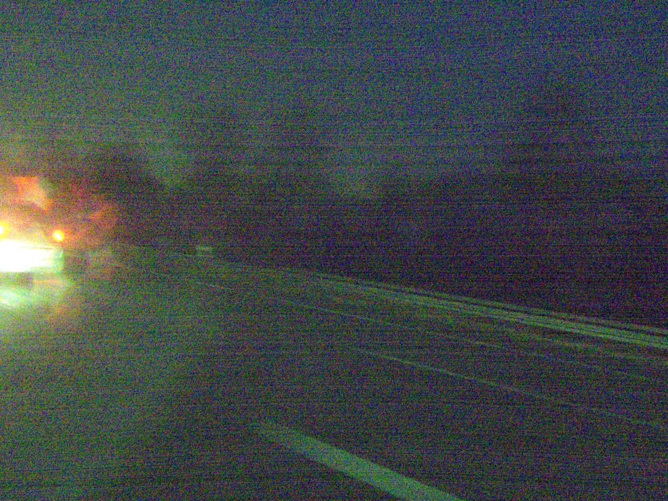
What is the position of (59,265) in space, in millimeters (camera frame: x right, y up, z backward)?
(-5969, -317, -9209)

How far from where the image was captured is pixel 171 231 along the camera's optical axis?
28626 mm

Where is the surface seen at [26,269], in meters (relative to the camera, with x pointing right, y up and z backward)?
(-6.33, -0.39, -8.72)

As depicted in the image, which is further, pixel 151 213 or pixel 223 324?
pixel 151 213

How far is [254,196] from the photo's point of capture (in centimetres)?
2967

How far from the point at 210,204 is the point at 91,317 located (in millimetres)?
26761

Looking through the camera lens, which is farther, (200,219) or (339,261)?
(200,219)

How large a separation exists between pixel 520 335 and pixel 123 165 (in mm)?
35294

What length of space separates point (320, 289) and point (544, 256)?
10.4 m

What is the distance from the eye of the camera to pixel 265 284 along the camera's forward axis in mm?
18118

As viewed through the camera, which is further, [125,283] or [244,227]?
[244,227]

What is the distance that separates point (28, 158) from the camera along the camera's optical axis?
4126 cm

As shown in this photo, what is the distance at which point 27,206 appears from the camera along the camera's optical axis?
40.3 metres

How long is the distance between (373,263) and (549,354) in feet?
39.7

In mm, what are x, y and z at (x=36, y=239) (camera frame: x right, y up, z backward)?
(-7000, 239, -10008)

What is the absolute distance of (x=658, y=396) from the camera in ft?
22.0

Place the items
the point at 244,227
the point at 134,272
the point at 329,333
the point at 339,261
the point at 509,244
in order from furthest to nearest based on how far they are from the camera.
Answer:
the point at 244,227 → the point at 339,261 → the point at 509,244 → the point at 134,272 → the point at 329,333

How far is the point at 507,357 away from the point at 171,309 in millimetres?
7165

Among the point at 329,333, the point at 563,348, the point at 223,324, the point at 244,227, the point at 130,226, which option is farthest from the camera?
the point at 130,226

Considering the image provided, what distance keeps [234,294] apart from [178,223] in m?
18.7

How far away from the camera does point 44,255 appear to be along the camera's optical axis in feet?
29.5

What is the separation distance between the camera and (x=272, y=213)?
26728mm

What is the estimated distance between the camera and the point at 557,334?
1291cm
